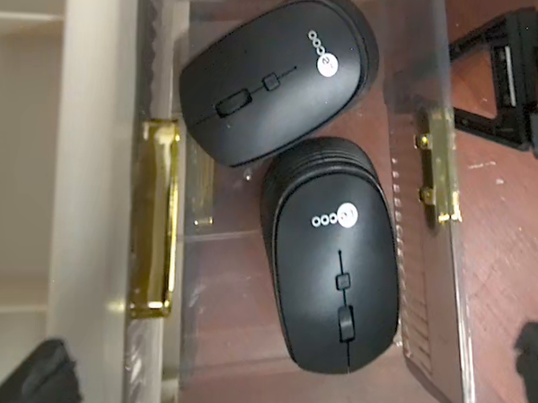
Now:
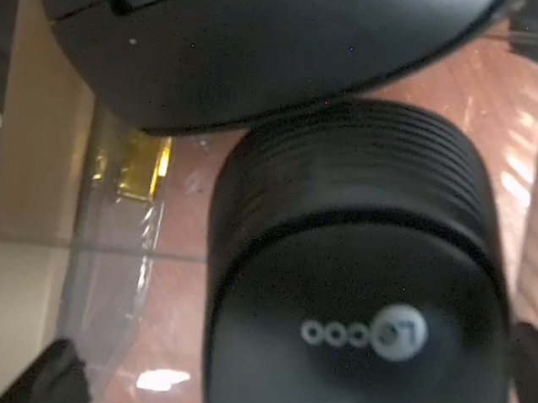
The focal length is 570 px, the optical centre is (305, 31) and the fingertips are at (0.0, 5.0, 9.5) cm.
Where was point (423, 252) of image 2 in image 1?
[351, 183]
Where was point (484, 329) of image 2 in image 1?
[378, 207]
